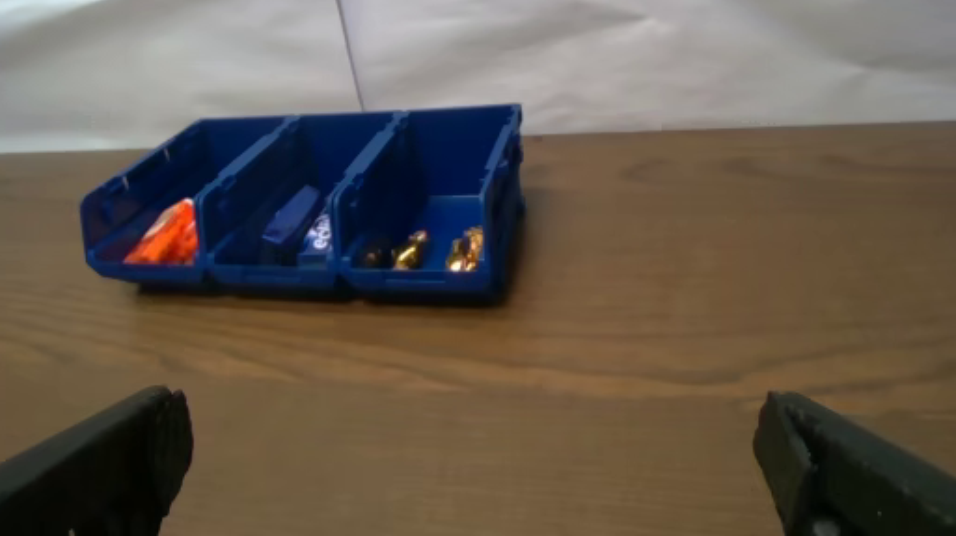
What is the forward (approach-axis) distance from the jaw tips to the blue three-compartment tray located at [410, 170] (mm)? About 370 mm.
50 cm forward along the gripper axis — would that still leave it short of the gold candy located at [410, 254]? No
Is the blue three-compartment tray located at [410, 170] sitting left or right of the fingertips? Should be left.
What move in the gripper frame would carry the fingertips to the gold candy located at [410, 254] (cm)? Measured from the fingertips in the tool frame, the gold candy located at [410, 254] lies 5.5 cm to the left, 16.2 cm down and 29.3 cm forward.
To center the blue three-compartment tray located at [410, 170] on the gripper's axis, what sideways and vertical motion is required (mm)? You'd move 62 mm to the left and 132 mm down.
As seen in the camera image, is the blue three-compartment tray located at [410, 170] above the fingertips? Yes.
